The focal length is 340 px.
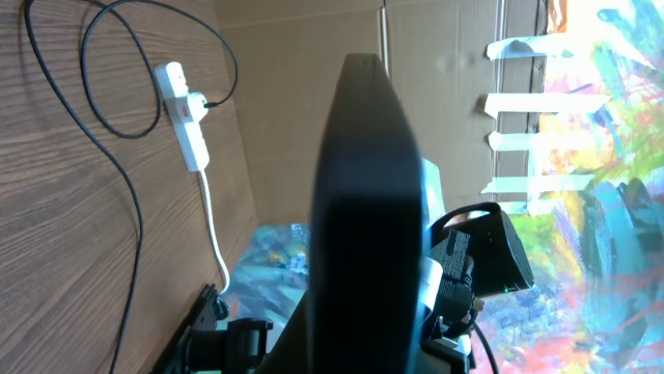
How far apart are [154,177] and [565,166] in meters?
1.103

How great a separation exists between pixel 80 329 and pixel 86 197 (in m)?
0.156

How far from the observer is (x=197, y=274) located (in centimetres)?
67.4

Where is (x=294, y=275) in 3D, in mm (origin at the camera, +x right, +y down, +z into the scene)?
(-136, 308, 1185)

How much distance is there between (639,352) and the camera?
1.260m

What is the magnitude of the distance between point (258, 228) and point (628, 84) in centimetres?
116.1

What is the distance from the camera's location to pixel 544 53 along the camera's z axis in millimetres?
899

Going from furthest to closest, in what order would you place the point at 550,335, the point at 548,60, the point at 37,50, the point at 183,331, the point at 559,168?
the point at 550,335 → the point at 559,168 → the point at 548,60 → the point at 183,331 → the point at 37,50

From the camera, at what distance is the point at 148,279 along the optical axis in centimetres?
52.2

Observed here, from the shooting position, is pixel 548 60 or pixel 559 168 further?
pixel 559 168

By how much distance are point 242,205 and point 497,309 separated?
0.979 m

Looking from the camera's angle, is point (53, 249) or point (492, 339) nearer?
point (53, 249)

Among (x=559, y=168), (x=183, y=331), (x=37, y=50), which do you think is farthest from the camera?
(x=559, y=168)

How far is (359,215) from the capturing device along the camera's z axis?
4.8 cm

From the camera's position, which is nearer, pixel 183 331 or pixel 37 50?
pixel 37 50

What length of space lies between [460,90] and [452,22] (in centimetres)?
17.9

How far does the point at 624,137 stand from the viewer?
978 millimetres

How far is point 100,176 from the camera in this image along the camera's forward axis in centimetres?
44.0

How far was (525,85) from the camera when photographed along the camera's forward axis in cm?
93.0

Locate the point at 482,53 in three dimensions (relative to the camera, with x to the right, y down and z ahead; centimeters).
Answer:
(40.5, -36.2, 90.4)

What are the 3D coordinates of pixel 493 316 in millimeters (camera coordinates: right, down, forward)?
(592, 473, 1235)

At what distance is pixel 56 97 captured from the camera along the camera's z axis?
385 mm

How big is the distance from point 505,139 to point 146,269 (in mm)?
961
